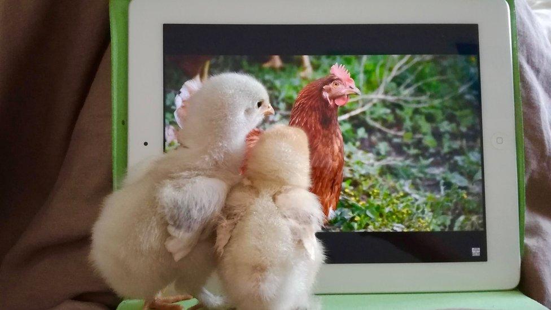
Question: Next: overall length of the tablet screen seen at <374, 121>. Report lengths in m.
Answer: ~0.224 m

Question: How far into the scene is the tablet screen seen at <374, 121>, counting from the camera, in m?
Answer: ~0.455 m

